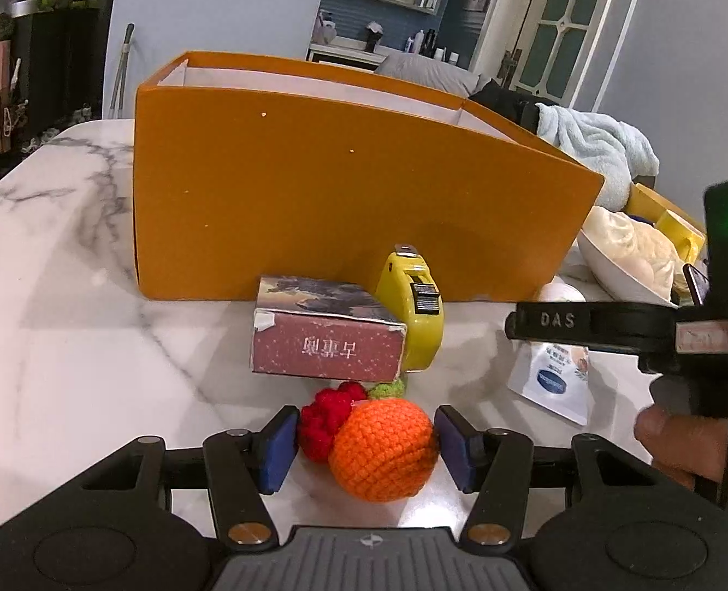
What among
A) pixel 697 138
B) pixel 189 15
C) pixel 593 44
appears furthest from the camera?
pixel 189 15

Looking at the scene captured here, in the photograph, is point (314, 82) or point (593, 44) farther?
point (593, 44)

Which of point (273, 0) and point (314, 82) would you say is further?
point (273, 0)

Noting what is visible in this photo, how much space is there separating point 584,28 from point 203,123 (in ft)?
5.623

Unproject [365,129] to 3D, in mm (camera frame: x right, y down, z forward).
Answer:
(0, -79, 183)

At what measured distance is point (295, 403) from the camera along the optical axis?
0.180 m

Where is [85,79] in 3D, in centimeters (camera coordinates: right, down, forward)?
(-225.7, -179.2, 239.2)

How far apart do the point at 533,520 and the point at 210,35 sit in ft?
6.187

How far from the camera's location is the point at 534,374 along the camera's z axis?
0.236 m

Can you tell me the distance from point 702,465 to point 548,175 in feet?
0.609

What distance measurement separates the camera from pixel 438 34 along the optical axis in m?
2.051

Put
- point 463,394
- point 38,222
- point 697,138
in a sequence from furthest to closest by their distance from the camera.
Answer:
point 697,138
point 38,222
point 463,394

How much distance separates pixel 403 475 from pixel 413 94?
373mm

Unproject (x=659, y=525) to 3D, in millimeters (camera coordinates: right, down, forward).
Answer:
(51, 39, 48)

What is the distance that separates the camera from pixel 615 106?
1.003m

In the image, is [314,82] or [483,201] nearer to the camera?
[483,201]

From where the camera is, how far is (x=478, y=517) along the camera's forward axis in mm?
63

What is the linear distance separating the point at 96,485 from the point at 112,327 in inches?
5.47

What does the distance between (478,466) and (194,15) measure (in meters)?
1.883

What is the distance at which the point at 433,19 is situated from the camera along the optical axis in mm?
2010

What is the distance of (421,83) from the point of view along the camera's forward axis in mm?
896

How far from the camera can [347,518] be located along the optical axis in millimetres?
141

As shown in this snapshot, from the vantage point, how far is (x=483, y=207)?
0.231 m
